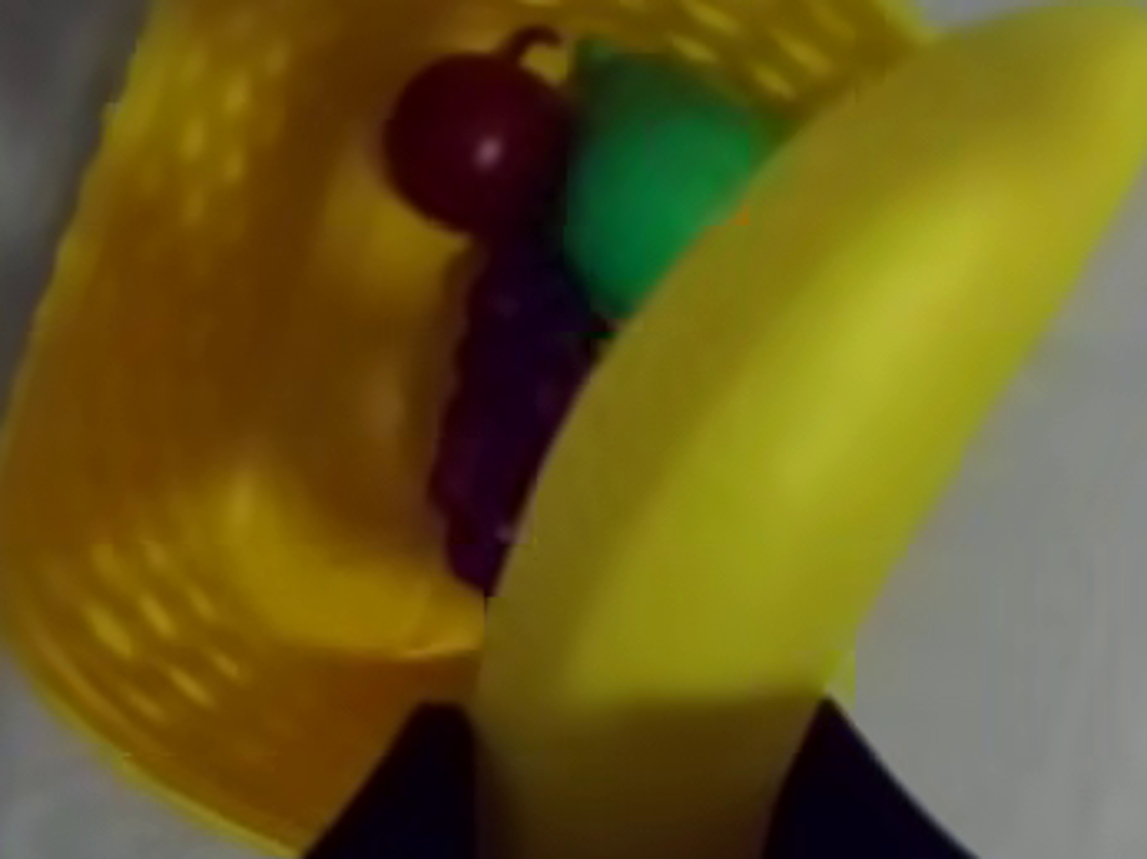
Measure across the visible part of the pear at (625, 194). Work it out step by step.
Real size ≈ 5.7 cm
Edge pixels: (580, 274), (693, 75)
Apparent size = √((693 − 580)² + (274 − 75)²) = 229 px
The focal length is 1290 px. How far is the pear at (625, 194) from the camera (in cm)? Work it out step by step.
Depth = focal length × real size ÷ apparent size = 1290 × 5.7 ÷ 229 = 32.1 cm
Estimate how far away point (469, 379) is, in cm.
31.8
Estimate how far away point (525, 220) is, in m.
0.33
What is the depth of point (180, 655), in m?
0.29
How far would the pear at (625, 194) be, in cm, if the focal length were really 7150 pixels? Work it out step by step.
Depth = focal length × real size ÷ apparent size = 7150 × 5.7 ÷ 229 = 178.0 cm
